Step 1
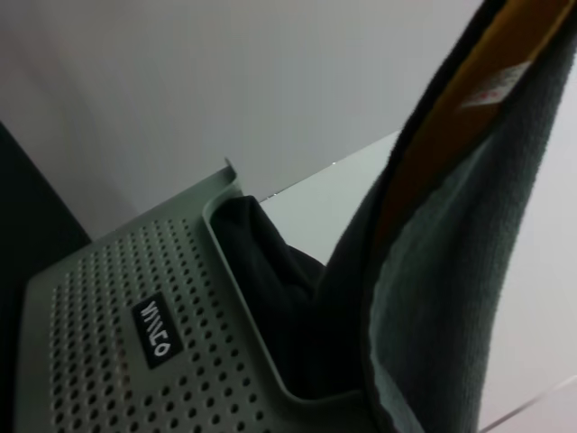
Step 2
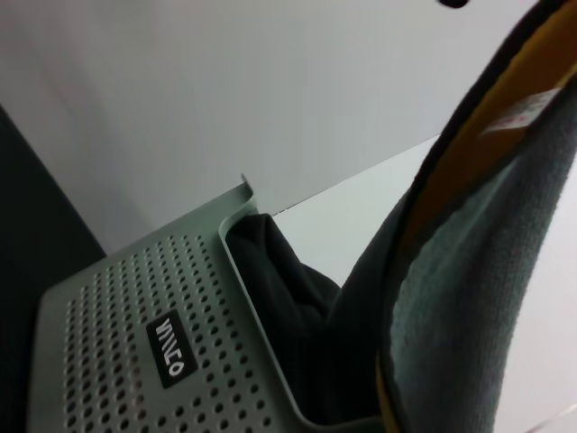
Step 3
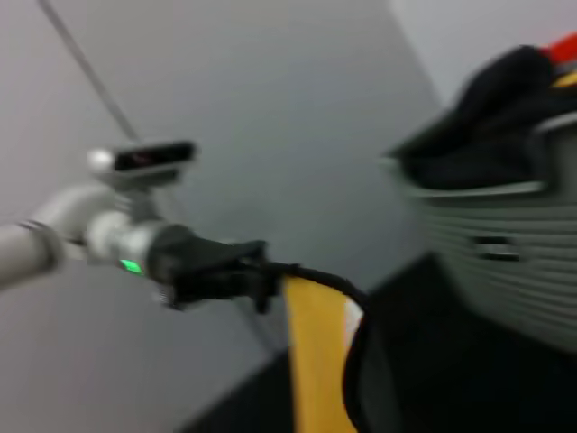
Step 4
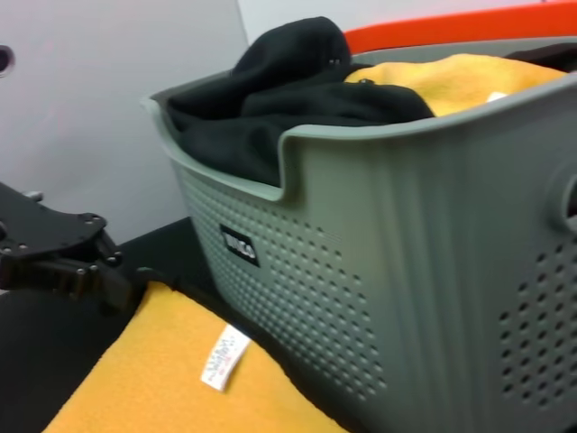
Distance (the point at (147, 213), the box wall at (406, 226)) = 491 mm
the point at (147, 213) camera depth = 660 mm
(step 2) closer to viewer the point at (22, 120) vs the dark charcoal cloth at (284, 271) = the dark charcoal cloth at (284, 271)
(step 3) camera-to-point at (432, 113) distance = 776 mm
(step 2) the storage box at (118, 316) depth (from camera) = 367 mm
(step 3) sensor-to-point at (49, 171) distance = 704 mm
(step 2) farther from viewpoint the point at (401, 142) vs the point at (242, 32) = the point at (401, 142)
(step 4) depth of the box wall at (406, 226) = 223 mm
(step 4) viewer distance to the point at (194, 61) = 662 mm
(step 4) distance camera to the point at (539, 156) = 217 mm
